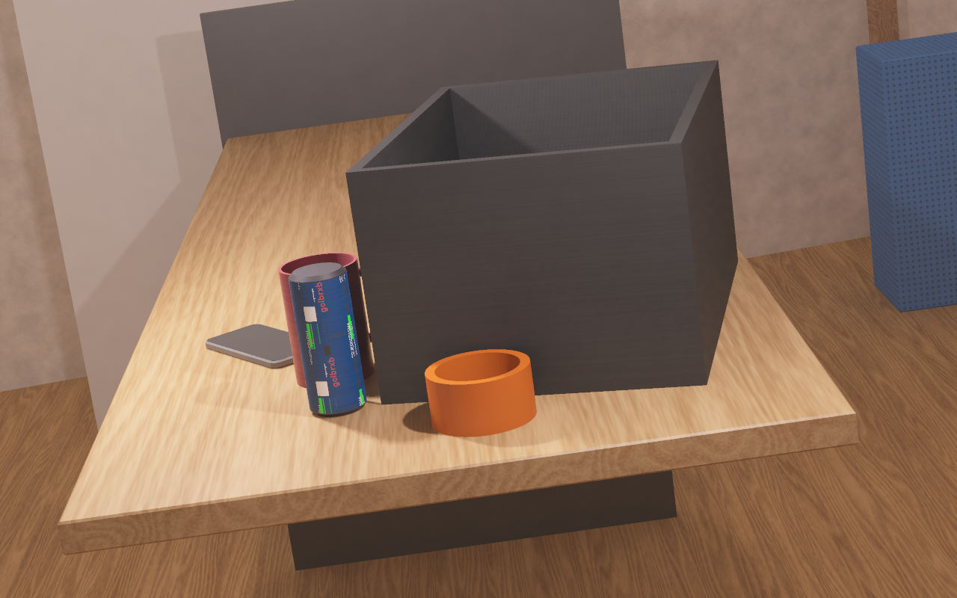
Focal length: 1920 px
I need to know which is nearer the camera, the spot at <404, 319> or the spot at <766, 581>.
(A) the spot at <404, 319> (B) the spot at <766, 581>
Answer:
(A) the spot at <404, 319>
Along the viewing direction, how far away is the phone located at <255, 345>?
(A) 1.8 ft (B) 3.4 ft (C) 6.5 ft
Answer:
(C) 6.5 ft
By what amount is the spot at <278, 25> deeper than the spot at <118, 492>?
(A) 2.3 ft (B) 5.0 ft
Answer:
(B) 5.0 ft
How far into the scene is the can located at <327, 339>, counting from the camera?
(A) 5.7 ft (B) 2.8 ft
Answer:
(A) 5.7 ft
